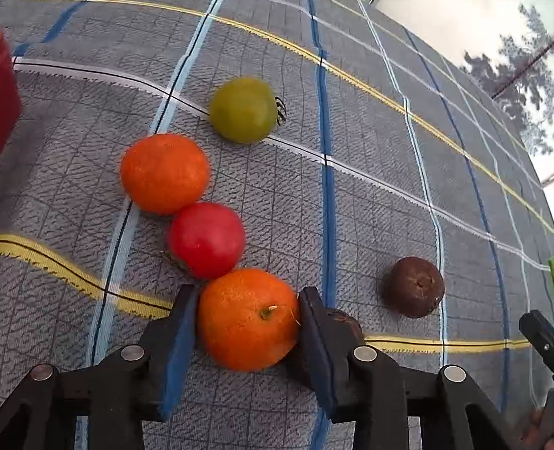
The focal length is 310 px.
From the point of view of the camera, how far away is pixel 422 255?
0.665 feet

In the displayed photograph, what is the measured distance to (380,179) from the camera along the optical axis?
213 mm

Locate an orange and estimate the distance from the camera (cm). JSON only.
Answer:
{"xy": [248, 318], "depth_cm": 10.2}

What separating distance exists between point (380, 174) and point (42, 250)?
0.686 ft

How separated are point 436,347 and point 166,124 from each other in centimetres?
21.4

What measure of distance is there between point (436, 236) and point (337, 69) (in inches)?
6.62

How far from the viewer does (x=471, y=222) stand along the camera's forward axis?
0.849 ft

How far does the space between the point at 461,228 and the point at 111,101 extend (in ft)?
0.932

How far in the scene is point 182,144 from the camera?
120 millimetres

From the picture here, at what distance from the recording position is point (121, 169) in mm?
114

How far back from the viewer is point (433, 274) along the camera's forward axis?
0.539 feet

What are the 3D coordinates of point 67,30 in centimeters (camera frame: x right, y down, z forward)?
(-14.0, -13.4, 14.4)

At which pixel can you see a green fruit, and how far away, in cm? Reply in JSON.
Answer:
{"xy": [242, 117], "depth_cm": 14.7}

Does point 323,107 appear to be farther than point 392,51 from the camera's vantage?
No

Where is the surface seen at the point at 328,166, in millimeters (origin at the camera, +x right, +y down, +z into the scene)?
(33, -36, 192)

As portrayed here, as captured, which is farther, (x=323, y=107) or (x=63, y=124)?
(x=323, y=107)

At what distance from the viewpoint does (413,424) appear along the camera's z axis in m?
0.151

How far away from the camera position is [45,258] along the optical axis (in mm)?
87

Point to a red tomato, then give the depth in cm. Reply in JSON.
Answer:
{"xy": [206, 239], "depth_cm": 11.2}

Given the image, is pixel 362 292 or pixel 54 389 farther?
pixel 362 292
